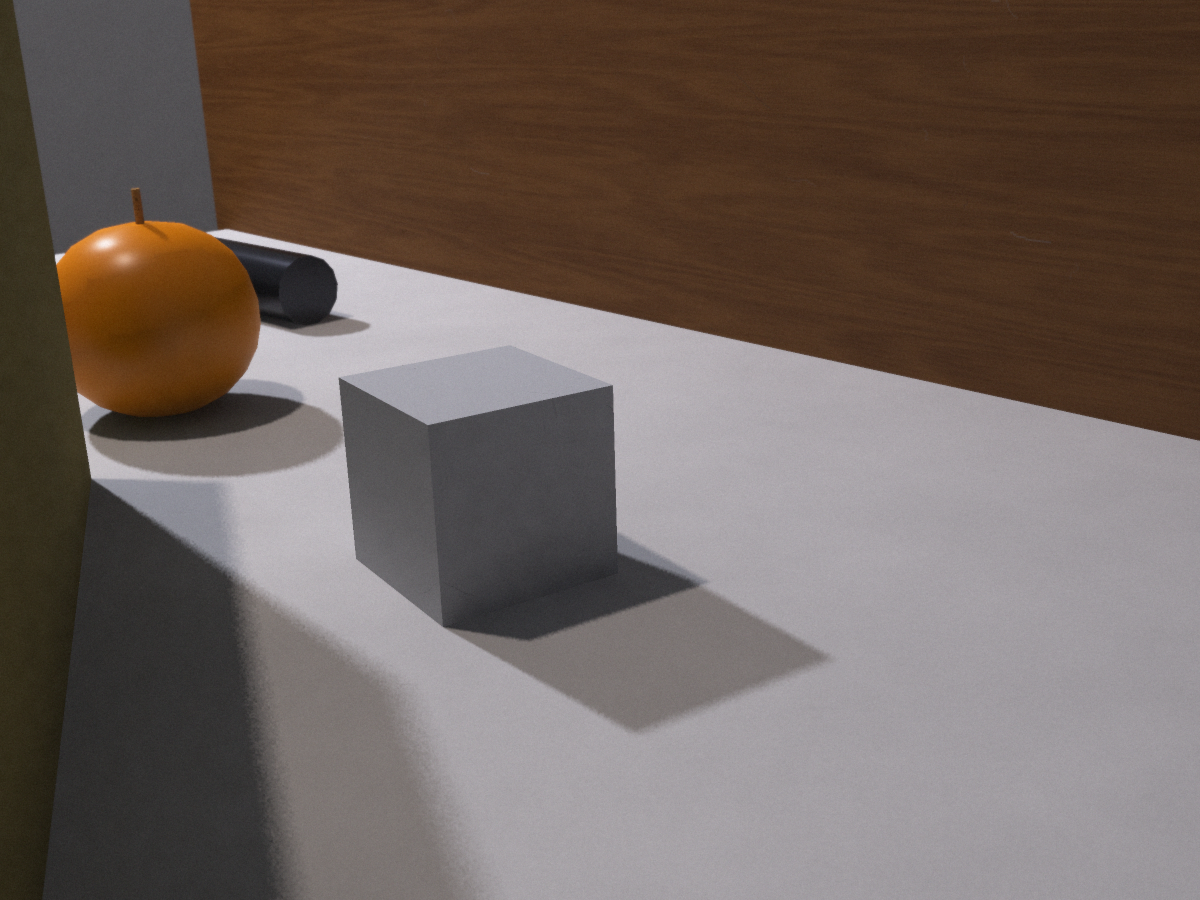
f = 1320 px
Say which is nearer to the lens: the cube at (481, 479) or the spot at (111, 311). -> I'd say the cube at (481, 479).
How far away from the viewer does the spot at (336, 400) sit? -> The spot at (336, 400) sits about 412 mm away.
Estimate the real-world distance between the spot at (136, 337) and the cube at (481, 479). -> I'd say 158 mm.
The spot at (348, 378) is how far from the camera? -> About 280 mm from the camera.
Which is nearer in depth, the spot at (155, 274) or the spot at (460, 435)? -> The spot at (460, 435) is nearer.
From the viewpoint of this shot, is the spot at (1101, 787) under 260 mm away? Write 1 for yes and 0 for no. -> 1
